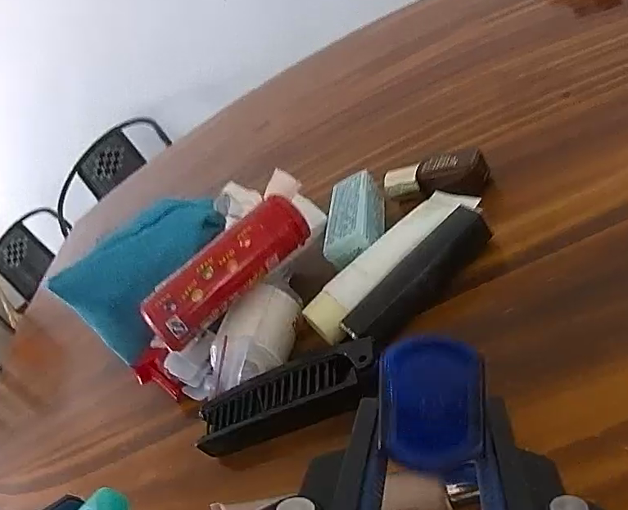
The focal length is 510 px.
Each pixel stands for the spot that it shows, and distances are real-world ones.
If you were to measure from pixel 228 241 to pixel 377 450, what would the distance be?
16.8 cm

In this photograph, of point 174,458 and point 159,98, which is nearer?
point 174,458

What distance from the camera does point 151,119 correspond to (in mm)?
1915

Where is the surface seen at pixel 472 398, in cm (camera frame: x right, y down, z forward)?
(3.4, 3.2, 10.4)

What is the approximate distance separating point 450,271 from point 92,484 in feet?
0.88

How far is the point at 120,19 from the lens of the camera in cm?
176.9

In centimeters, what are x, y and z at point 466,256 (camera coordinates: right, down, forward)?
(7.0, 0.0, 22.7)

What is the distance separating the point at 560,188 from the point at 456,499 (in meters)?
0.16

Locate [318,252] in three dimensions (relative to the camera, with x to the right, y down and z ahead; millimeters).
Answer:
(3, -1, 302)

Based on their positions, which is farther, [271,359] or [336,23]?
[336,23]

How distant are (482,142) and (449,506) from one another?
0.746 feet

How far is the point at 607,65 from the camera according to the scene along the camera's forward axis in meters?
0.29

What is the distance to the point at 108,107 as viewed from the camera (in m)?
2.01

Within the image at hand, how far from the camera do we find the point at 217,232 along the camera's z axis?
1.154 feet

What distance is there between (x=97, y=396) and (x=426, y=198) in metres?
0.29

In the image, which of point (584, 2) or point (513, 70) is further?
point (584, 2)

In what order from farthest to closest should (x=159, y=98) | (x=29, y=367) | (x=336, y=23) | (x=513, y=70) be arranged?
(x=159, y=98), (x=336, y=23), (x=29, y=367), (x=513, y=70)

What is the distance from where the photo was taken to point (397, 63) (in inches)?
19.43

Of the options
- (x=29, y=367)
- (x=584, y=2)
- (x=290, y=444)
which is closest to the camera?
(x=290, y=444)

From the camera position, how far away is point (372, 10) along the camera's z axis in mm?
1714

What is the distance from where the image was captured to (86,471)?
1.011 ft

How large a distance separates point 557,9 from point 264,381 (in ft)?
1.38

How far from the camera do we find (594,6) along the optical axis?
1.207 ft
